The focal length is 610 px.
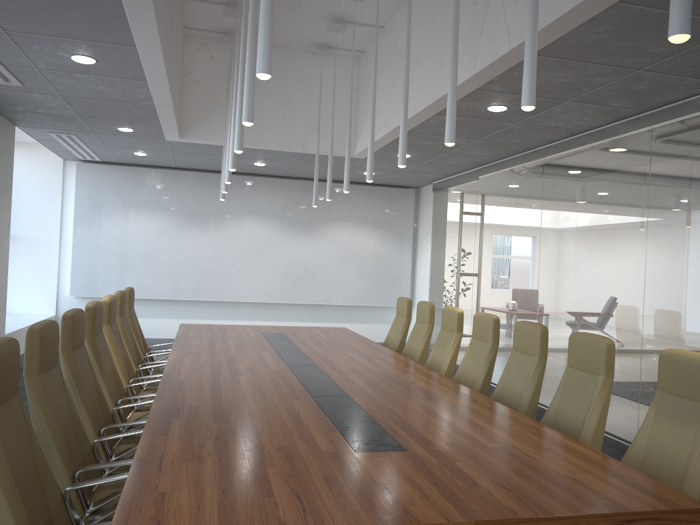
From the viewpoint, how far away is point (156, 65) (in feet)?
17.8

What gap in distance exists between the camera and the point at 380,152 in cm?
909

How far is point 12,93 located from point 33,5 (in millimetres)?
2839

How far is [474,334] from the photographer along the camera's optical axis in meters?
5.85

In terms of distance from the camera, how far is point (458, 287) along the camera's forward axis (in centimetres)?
1017

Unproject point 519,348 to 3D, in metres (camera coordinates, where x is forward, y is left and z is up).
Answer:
(5.02, -1.41, -0.71)

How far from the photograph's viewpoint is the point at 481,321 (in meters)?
5.72

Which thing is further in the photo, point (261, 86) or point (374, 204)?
point (374, 204)

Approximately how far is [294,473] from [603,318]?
17.0ft

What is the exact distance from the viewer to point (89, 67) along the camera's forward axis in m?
5.59

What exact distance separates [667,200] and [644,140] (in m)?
0.75

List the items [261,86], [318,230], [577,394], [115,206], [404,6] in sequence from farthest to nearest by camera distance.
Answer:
1. [318,230]
2. [115,206]
3. [261,86]
4. [404,6]
5. [577,394]

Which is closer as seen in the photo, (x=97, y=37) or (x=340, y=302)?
(x=97, y=37)

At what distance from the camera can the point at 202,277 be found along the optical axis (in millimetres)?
11722

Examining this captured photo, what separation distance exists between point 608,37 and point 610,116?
2.31 meters

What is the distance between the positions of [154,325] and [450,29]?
834cm

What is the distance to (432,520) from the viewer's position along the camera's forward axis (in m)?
2.18

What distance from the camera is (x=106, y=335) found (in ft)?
18.0

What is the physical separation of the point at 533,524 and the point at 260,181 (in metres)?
10.3

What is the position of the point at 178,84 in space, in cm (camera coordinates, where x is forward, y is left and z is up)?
(776, 219, 228)

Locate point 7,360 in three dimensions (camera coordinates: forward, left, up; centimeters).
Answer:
(257, 145, -42)

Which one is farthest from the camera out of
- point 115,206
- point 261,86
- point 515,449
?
point 115,206

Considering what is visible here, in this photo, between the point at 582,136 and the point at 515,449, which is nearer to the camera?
the point at 515,449
